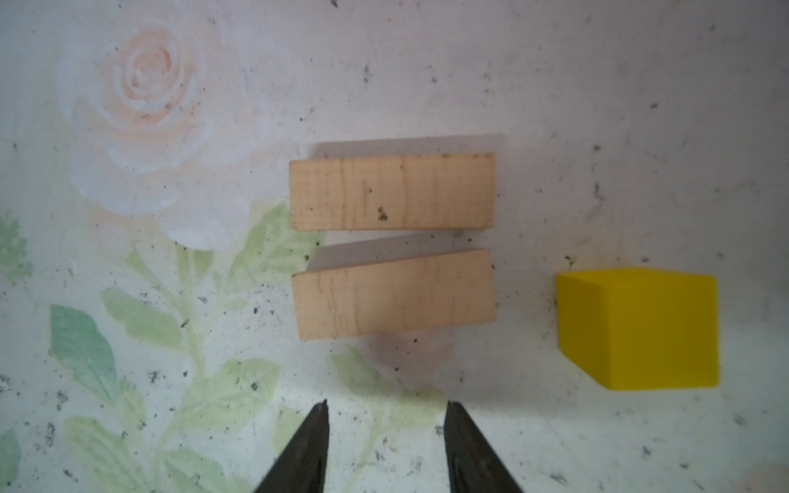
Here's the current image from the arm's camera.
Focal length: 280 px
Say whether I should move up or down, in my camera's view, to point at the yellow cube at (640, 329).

up

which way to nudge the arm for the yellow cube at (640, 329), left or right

right

